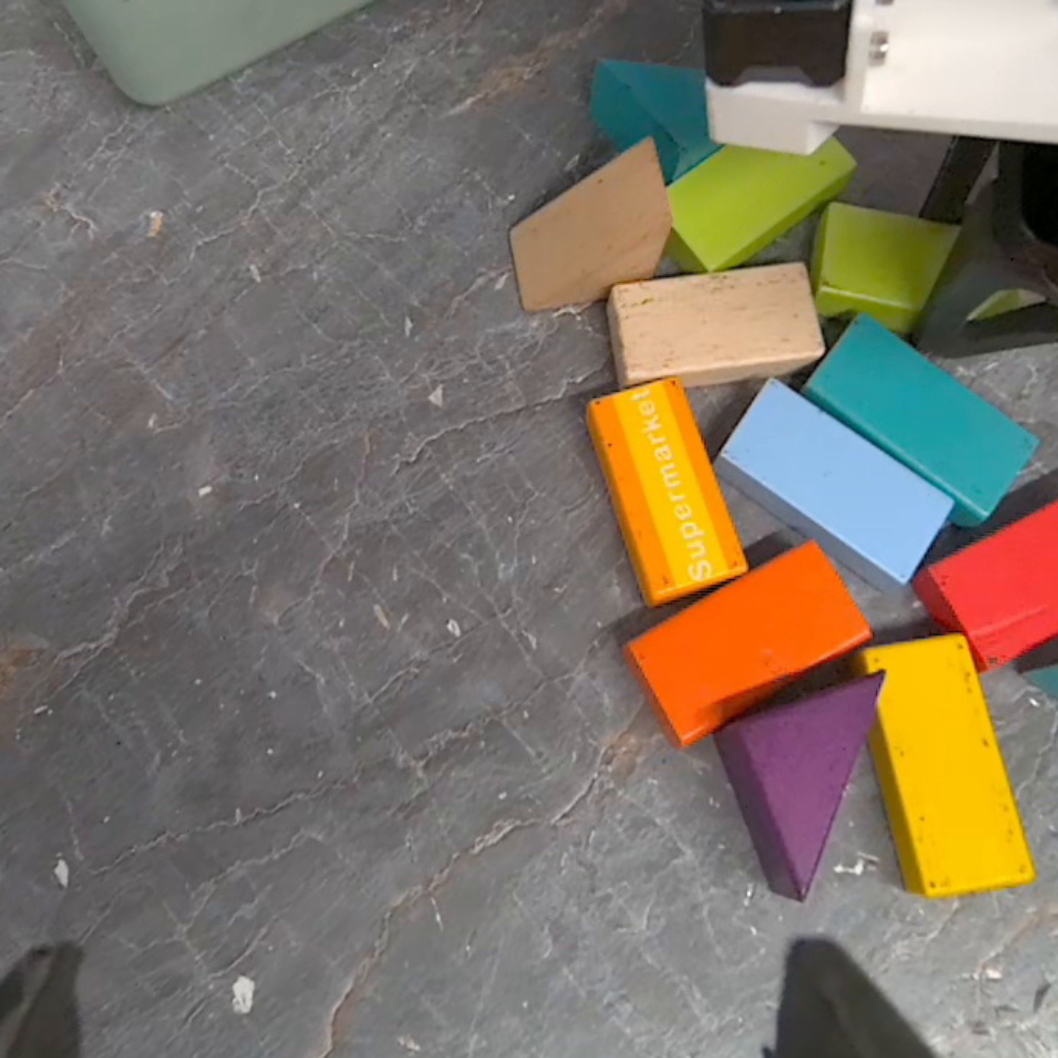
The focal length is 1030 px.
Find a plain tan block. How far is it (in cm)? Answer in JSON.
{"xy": [705, 328], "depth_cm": 30.9}
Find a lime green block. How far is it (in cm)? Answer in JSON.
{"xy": [746, 193], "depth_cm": 32.1}
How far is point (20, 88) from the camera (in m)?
0.365
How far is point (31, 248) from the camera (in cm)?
34.5
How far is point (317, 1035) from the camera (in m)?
0.271
